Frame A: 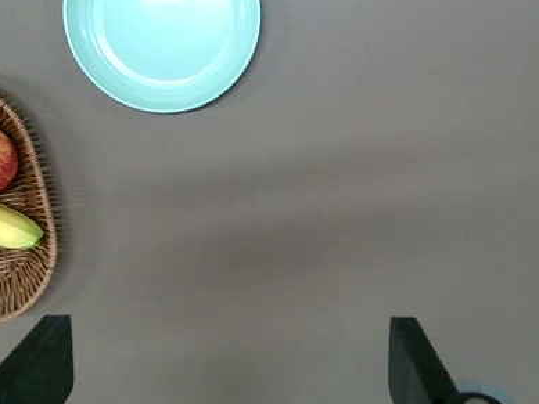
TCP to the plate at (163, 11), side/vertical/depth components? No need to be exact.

You'd move 10 centimeters left, 14 centimeters up and 40 centimeters forward.

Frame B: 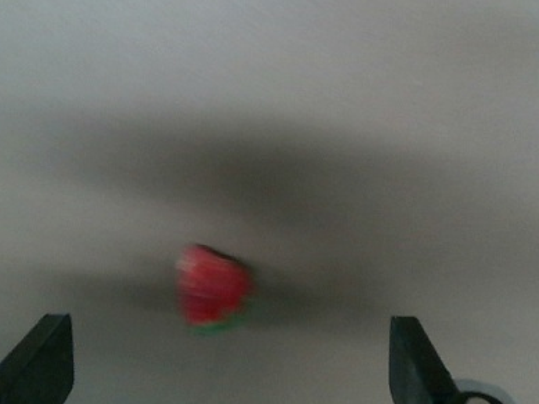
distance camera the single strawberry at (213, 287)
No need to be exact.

Roughly 24 centimeters.

